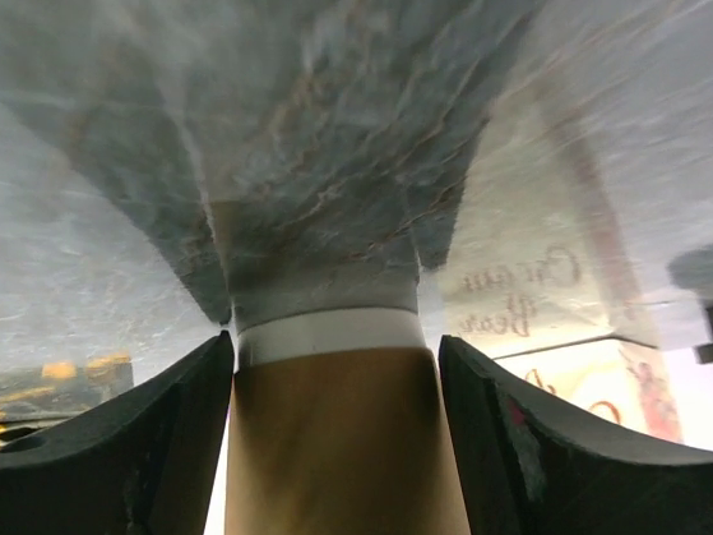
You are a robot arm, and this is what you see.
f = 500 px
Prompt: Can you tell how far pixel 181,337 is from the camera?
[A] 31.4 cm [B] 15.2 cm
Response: B

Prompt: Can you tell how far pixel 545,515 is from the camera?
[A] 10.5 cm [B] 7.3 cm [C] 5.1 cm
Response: B

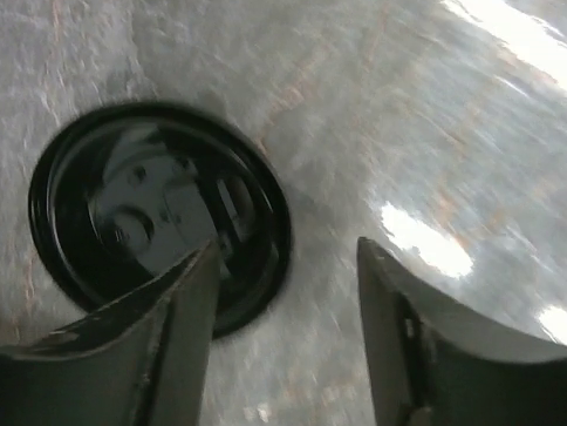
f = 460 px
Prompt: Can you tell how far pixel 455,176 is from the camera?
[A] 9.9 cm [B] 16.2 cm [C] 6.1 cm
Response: B

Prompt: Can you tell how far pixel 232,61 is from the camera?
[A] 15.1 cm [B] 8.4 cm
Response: A

